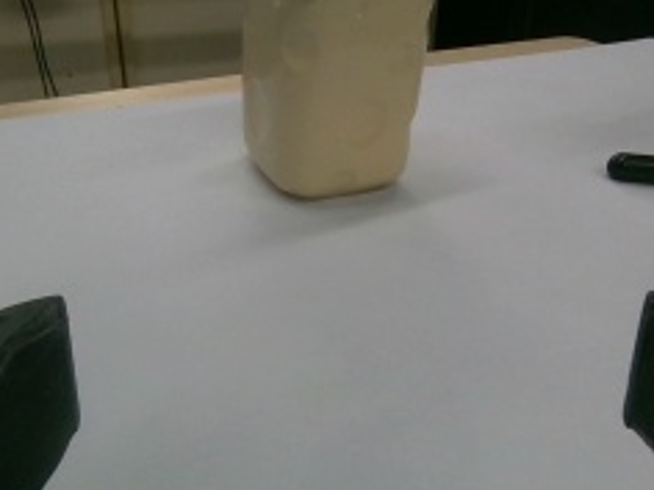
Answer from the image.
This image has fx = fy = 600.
- farther one between the spot at pixel (37, 184) and the spot at pixel (286, 347): the spot at pixel (37, 184)
- farther one between the spot at pixel (103, 344) and the spot at pixel (508, 95): the spot at pixel (508, 95)
- est. distance the spot at pixel (103, 344) to the spot at pixel (117, 148): 0.185m
- the spot at pixel (508, 206) depth: 0.349m
- the spot at pixel (145, 156) observed depth: 0.370m
- depth at the spot at pixel (117, 148): 0.377m
